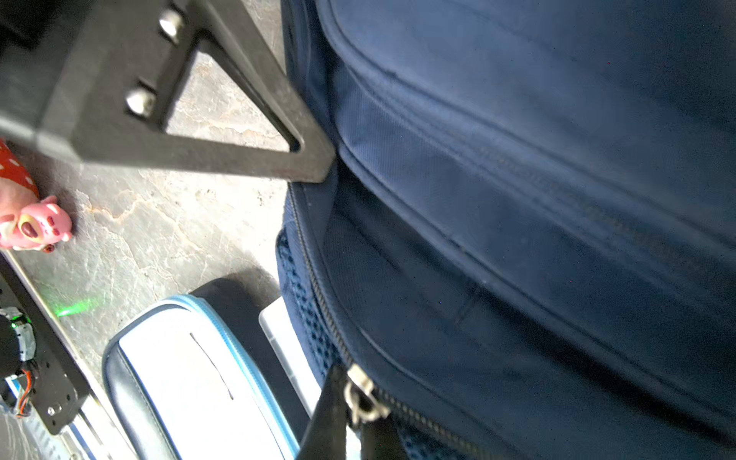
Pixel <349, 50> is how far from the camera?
10 centimetres
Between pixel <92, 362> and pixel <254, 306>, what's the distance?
21 centimetres
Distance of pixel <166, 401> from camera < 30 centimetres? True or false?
True
